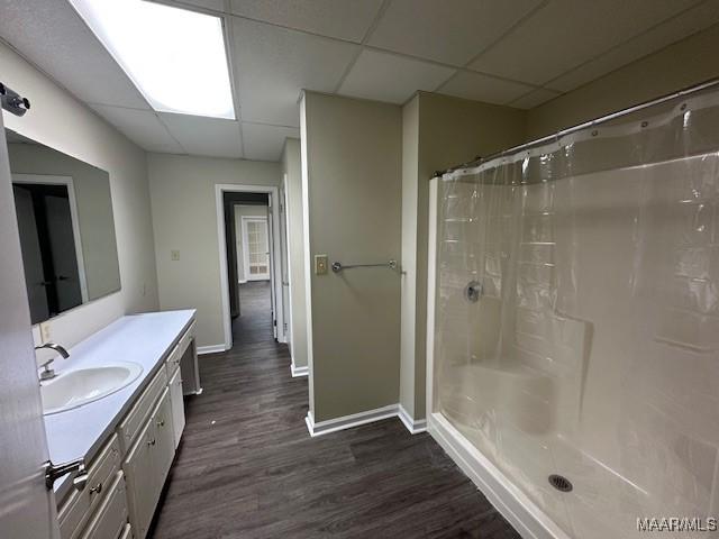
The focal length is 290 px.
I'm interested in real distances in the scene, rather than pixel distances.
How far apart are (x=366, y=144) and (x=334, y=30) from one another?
0.72m

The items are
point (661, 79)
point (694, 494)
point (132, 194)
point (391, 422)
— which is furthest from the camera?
point (132, 194)

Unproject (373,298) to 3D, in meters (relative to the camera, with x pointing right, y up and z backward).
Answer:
(0.10, -0.21, -2.08)

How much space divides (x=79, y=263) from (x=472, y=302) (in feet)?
8.15

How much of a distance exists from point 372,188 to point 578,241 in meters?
1.25

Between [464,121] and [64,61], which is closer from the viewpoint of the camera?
[64,61]

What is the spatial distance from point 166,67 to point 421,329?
7.31ft

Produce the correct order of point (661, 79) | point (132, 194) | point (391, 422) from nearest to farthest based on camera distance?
point (661, 79), point (391, 422), point (132, 194)

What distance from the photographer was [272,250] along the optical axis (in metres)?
3.75

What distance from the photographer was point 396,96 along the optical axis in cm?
187

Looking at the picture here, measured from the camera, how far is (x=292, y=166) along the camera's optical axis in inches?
104

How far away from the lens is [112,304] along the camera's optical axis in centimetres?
218

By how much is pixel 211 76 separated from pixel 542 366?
8.67 feet

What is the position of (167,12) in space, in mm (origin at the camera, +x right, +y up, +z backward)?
(-825, 1106, -1234)

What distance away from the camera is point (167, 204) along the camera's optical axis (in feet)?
10.2

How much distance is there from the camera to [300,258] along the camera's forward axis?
2.76 metres

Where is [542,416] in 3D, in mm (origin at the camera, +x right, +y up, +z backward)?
(1102, -885, -1729)

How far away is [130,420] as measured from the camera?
3.90 ft

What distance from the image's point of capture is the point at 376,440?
1979 millimetres

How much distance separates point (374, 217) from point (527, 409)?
5.13ft

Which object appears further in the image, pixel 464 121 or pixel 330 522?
pixel 464 121

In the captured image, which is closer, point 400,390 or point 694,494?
point 694,494

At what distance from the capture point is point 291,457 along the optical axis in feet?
6.03
